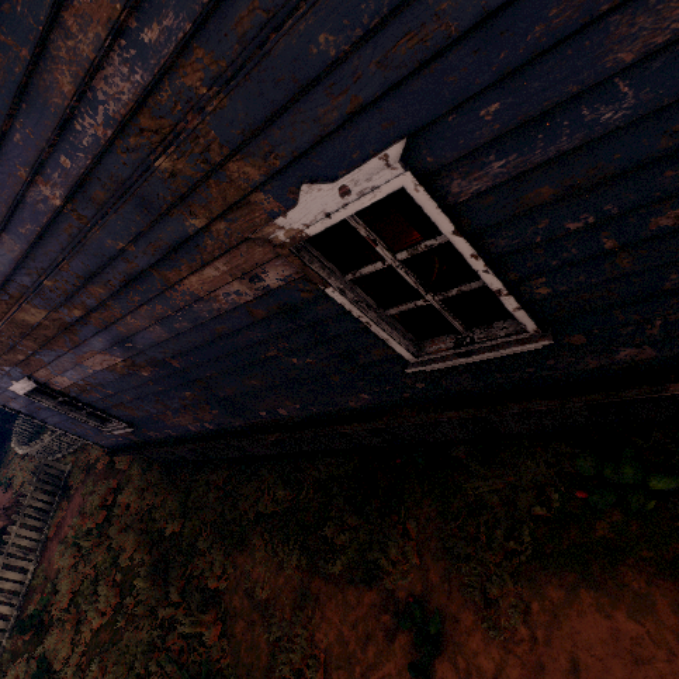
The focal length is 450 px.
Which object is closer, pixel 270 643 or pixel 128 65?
pixel 128 65

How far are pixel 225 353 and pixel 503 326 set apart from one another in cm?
233

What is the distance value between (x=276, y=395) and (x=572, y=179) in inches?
132

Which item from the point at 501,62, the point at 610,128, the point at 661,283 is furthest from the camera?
the point at 661,283

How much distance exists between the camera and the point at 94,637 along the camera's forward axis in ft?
24.9

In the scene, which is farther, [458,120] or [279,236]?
[279,236]

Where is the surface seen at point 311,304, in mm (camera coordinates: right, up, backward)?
(-211, 249, -3143)

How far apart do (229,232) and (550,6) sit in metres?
1.81

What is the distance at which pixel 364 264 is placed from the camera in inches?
111

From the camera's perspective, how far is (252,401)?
489 centimetres

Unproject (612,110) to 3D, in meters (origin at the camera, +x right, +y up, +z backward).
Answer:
(0.99, 0.84, -1.74)

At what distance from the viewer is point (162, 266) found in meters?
3.07

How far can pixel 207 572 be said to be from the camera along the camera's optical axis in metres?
6.67

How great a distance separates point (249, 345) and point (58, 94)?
2252mm

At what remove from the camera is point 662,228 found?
2140 millimetres

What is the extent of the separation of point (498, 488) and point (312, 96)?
399cm

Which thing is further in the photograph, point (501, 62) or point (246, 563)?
point (246, 563)

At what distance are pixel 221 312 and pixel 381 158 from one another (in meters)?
1.89

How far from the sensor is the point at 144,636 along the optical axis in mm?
6794

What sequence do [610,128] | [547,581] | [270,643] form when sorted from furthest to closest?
[270,643]
[547,581]
[610,128]

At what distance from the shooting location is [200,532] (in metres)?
7.45

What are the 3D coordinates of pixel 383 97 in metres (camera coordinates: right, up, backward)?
(0.17, 0.98, -1.83)

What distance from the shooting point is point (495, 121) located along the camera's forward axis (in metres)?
1.83
